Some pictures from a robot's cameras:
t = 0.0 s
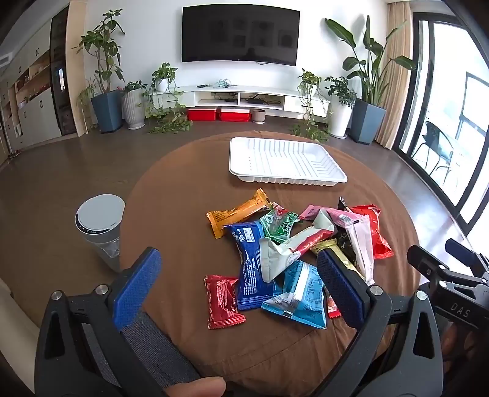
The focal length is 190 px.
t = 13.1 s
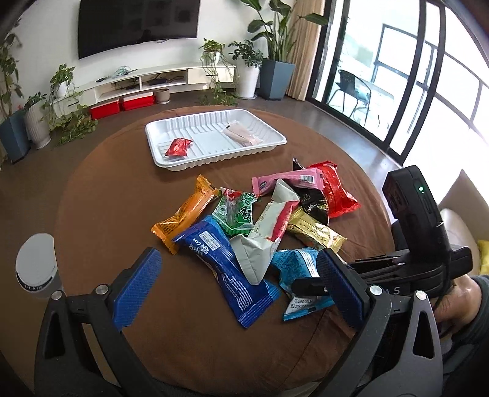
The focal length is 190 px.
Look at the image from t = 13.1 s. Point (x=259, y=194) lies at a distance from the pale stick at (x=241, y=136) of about 19.3 cm.
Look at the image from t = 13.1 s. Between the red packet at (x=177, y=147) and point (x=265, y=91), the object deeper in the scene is point (x=265, y=91).
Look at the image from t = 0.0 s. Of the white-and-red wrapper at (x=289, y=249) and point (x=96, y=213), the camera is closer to the white-and-red wrapper at (x=289, y=249).
